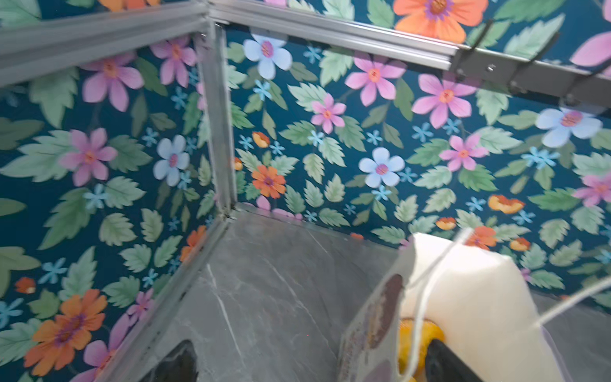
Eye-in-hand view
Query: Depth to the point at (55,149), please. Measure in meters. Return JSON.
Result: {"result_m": 0.295}
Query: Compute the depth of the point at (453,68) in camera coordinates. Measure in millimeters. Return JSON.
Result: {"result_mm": 374}
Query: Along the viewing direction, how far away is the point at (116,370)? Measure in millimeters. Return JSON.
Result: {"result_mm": 414}
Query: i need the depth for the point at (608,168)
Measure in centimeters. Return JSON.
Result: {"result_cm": 42.3}
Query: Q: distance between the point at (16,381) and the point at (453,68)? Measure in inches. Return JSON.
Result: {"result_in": 26.2}
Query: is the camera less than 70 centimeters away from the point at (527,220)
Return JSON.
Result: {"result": true}
